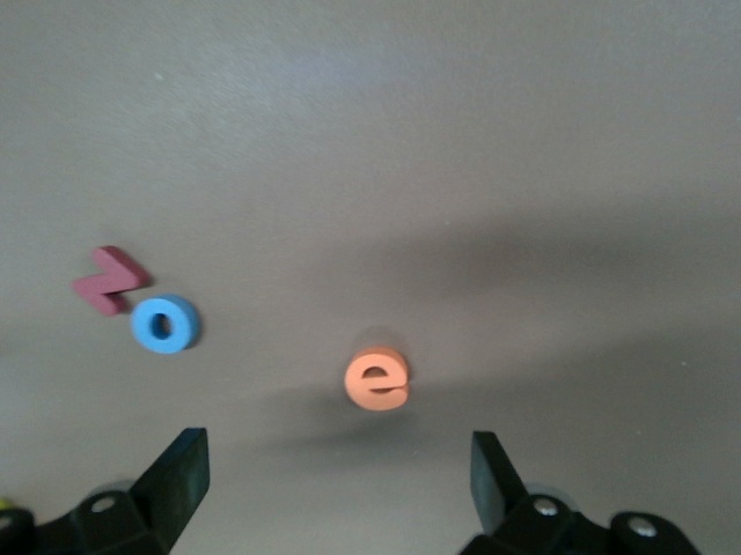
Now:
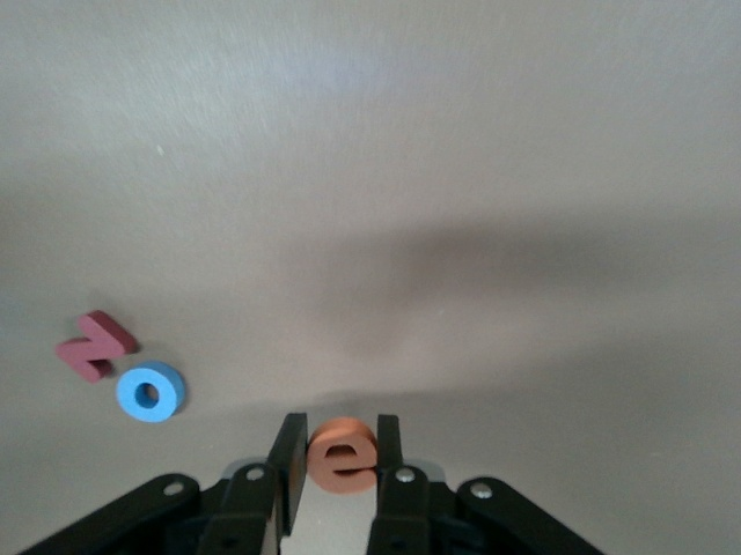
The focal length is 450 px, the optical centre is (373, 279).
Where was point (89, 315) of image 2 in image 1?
[102, 248]
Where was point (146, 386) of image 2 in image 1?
[161, 317]
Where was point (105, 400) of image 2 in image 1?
[120, 331]
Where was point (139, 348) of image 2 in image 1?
[153, 281]
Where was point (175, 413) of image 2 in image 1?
[190, 345]
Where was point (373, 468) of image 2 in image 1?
moved
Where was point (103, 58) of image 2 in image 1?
out of view
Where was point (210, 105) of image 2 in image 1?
[209, 25]
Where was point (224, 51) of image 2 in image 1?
out of view
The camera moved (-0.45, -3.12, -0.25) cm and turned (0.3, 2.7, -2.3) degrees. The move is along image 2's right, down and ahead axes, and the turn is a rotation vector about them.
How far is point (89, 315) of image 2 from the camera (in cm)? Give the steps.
Same point in image 1: (102, 248)
Lens distortion: small
With the camera's turn undone = (102, 248) rotated by (-0.3, -2.7, 2.3) degrees = (74, 238)
Shift in y = 238 - 315 = -77 px
Pixels from centre = 238 - 279 = -41 px
Depth = (focal length * move down - pixels from centre * move ahead) / shift = (450 * (-3.12) - (-41) * (-0.25)) / (-77) = (-1404 - 10.25) / (-77) = -1414.25 / (-77) = 18.4 cm
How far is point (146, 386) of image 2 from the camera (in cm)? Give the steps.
Same point in image 1: (161, 317)
Lens distortion: small
With the camera's turn undone = (161, 317) rotated by (-0.3, -2.7, 2.3) degrees = (133, 311)
Shift in y = 311 - 386 = -75 px
Pixels from centre = 311 - 279 = 32 px
Depth = (focal length * move down - pixels from centre * move ahead) / shift = (450 * (-3.12) - 32 * (-0.25)) / (-75) = (-1404 - (-8)) / (-75) = -1396 / (-75) = 18.6 cm
